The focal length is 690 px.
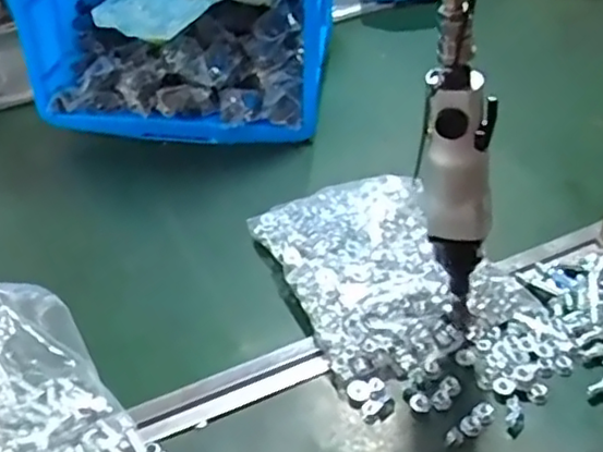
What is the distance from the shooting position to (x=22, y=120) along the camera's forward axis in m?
0.992

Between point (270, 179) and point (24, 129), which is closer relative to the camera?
point (270, 179)

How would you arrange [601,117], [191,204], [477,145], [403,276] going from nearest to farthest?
[477,145]
[403,276]
[191,204]
[601,117]

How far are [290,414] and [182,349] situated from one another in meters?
0.128

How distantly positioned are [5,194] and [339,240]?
1.428 ft

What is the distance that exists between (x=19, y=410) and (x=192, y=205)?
1.035 ft

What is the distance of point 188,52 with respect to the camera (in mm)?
908

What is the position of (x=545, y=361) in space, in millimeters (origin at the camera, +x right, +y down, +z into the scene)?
(211, 117, 608)

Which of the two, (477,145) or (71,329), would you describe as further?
(71,329)

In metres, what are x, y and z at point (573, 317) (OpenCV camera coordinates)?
(0.246, 0.083, 0.640)

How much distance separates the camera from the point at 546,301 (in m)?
0.658

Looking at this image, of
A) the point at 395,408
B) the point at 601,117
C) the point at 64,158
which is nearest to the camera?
the point at 395,408

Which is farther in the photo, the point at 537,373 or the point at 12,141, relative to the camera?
the point at 12,141

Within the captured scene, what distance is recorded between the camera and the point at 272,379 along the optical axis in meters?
0.608

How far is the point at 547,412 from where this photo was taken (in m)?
0.578

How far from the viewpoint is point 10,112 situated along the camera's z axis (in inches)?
40.28

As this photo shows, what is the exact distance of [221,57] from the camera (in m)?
0.919

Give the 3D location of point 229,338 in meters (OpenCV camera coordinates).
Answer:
(-0.069, 0.108, 0.656)

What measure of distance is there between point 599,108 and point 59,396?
2.749ft

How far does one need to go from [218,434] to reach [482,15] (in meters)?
0.950

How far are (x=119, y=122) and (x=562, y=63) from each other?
665 mm

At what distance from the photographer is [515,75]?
3.777ft

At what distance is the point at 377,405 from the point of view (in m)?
0.579
